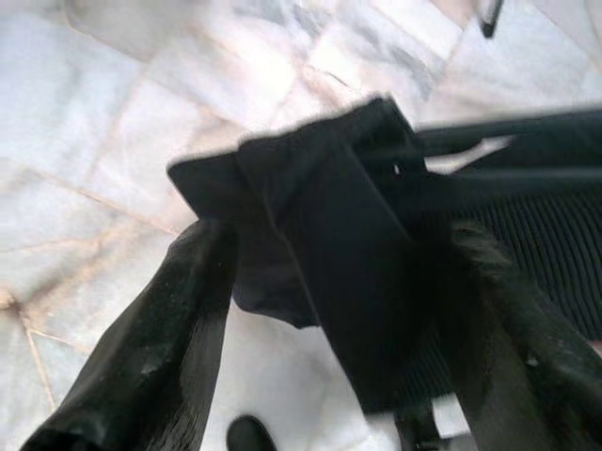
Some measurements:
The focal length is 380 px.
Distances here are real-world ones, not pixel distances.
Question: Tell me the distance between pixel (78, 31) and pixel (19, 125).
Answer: That's roughly 23.0 cm.

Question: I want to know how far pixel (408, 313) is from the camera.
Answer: Estimated at 9.7 cm.

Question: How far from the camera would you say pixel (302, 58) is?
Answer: About 83.3 cm from the camera.

